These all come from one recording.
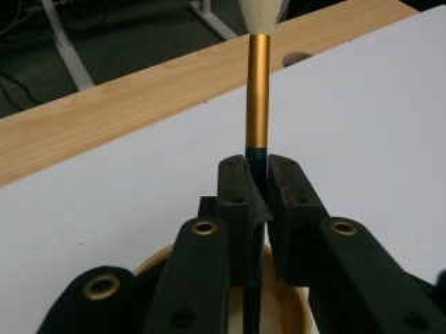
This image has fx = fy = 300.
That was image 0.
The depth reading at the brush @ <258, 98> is 9.8 centimetres.
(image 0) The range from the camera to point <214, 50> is 37.2 centimetres.
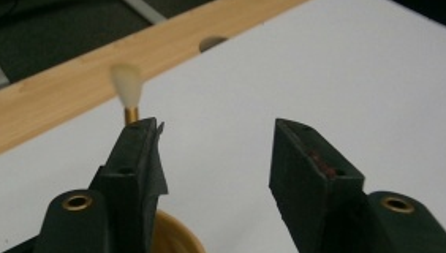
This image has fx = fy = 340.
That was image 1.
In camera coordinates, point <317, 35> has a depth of 43.2 centimetres.
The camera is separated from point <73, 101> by 33.6 centimetres.
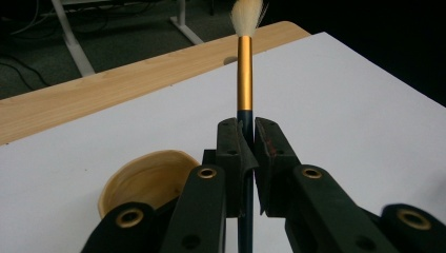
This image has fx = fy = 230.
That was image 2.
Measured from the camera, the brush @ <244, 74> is 9.5 centimetres away.
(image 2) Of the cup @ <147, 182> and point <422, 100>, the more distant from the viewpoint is point <422, 100>.
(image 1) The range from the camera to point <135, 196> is 7.4 centimetres.
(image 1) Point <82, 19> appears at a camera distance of 157.9 centimetres.
